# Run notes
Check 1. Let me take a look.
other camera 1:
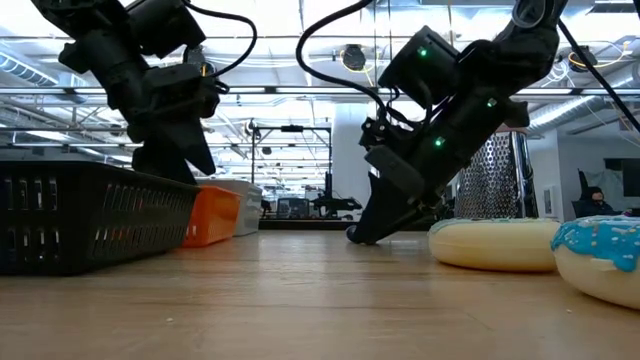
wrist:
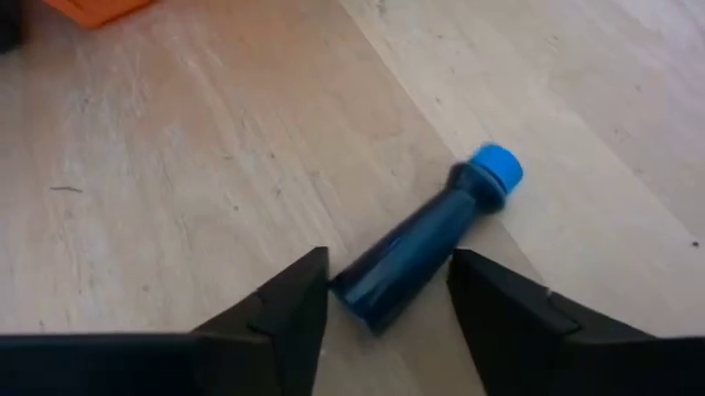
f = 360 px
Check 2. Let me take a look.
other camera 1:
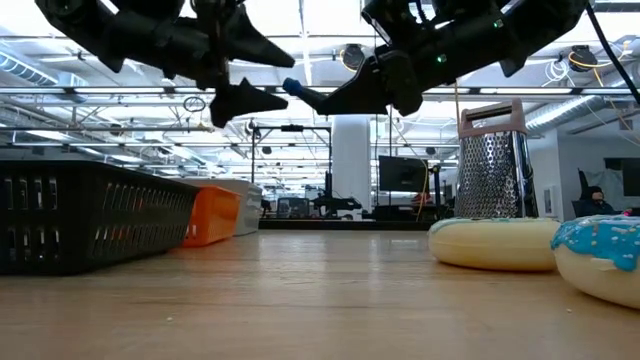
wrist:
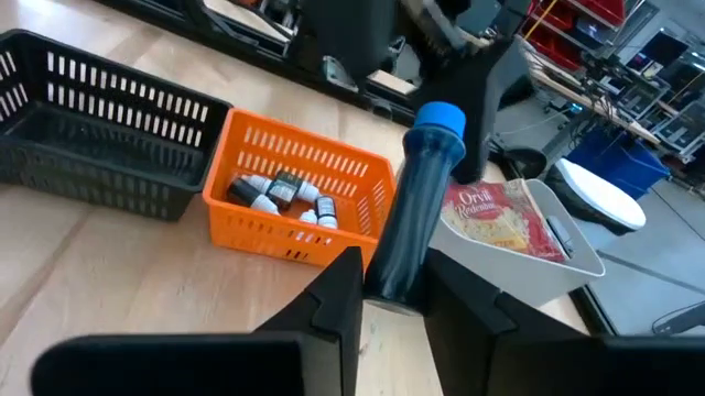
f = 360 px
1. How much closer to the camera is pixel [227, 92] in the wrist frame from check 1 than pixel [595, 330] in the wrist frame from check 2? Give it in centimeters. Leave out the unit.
26.2
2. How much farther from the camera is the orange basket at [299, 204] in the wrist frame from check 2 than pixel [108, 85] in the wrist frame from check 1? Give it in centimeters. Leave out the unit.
19.5
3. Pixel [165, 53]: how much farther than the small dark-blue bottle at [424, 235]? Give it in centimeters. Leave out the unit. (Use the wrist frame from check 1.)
3.9
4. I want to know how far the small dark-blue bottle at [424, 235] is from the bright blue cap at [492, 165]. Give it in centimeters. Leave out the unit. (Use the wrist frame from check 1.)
2.7
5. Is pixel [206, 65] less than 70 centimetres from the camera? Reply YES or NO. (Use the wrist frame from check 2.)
YES.
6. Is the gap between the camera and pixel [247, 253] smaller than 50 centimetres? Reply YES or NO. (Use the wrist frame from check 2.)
YES.
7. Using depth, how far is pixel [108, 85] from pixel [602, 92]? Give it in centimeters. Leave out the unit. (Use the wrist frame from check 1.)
16.7
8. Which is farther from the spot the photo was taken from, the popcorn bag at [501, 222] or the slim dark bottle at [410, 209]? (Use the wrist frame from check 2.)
popcorn bag
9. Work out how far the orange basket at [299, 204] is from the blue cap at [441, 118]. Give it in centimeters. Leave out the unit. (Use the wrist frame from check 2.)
22.9
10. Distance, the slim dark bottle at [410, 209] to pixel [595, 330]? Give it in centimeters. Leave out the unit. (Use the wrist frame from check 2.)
40.4
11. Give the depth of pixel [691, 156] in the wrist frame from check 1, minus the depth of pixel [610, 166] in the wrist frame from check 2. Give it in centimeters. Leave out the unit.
-238.5
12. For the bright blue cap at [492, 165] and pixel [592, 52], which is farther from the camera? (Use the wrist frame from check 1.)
pixel [592, 52]
